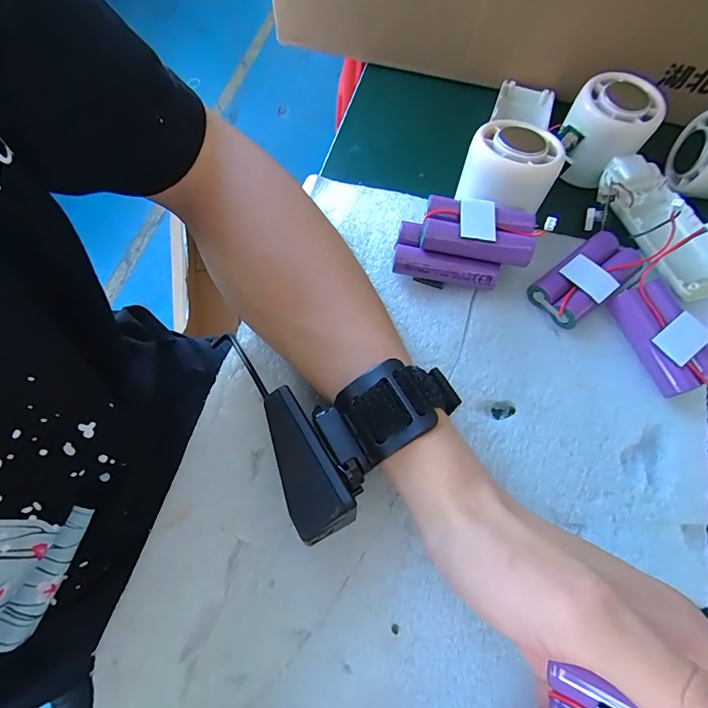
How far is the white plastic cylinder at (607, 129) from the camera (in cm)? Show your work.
Edge pixels: (644, 78), (564, 181)
Actual span ~ 9.4 cm
Apparent span = sqrt((644 - 564)**2 + (181 - 78)**2) = 130 px
Focal length ~ 410 px
Depth = focal length * actual span / apparent span = 410 * 9.4 / 130 = 29.6 cm
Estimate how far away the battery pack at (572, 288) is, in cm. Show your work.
Edge pixels: (554, 323), (637, 250)
Actual span ~ 6.9 cm
Apparent span = sqrt((637 - 554)**2 + (323 - 250)**2) = 111 px
Depth = focal length * actual span / apparent span = 410 * 6.9 / 111 = 25.5 cm
